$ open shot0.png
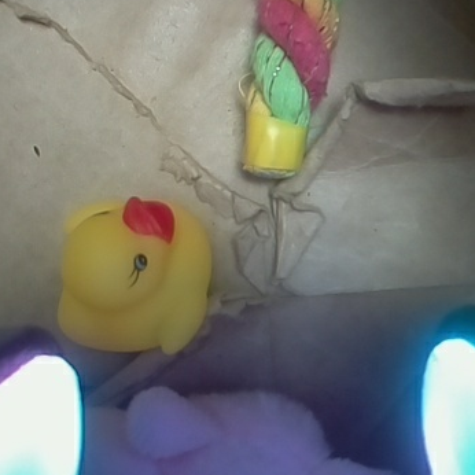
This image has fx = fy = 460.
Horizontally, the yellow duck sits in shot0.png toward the left.
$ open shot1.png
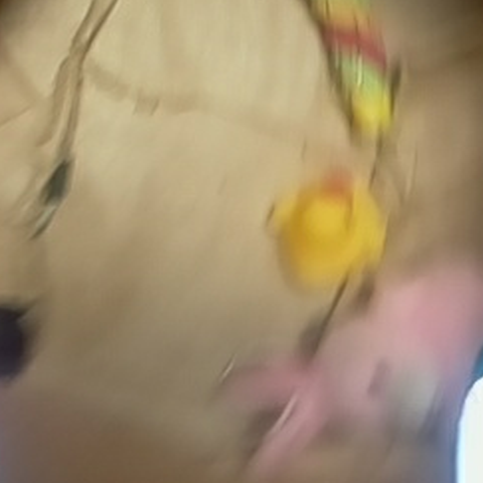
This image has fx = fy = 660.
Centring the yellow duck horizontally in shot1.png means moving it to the left.
